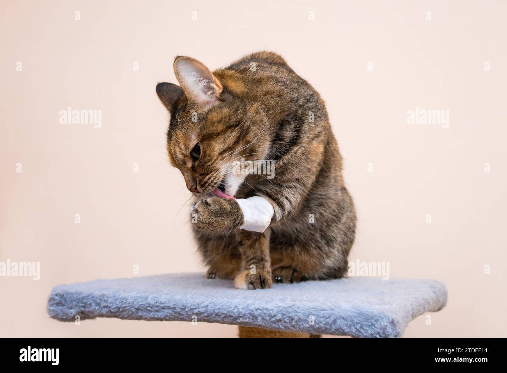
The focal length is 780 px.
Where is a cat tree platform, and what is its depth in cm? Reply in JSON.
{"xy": [257, 306], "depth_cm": 74.4}
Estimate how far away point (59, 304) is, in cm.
83.4
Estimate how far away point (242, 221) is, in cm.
78.9
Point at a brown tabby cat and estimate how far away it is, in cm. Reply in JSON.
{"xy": [260, 133], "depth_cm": 84.1}
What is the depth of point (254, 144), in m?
0.838
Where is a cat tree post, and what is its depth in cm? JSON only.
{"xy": [270, 333], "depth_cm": 89.9}
